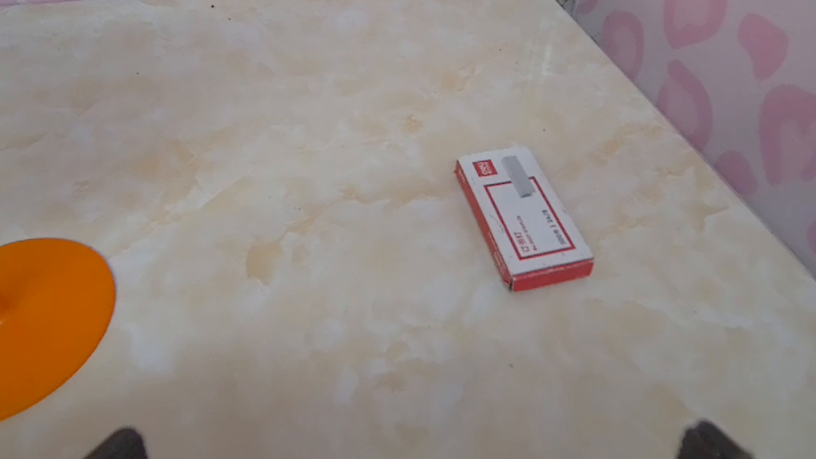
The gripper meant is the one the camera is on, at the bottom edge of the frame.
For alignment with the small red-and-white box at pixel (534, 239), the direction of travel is right.
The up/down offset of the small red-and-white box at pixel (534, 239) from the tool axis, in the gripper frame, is 5.1 centimetres down.
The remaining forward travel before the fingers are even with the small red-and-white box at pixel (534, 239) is 13.5 centimetres.
